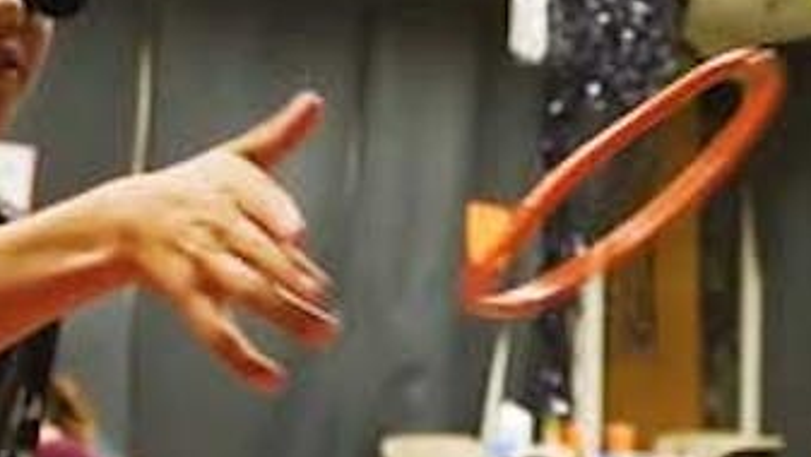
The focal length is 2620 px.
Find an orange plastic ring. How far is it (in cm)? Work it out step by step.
Pixel: (646, 215)
Edges: (463, 306), (783, 66)
Apparent size = √((783 - 463)² + (306 - 66)²) = 400 px
Actual size ≈ 23.6 cm
Depth = focal length × actual size / apparent size = 2620 × 23.6 / 400 = 154.6 cm
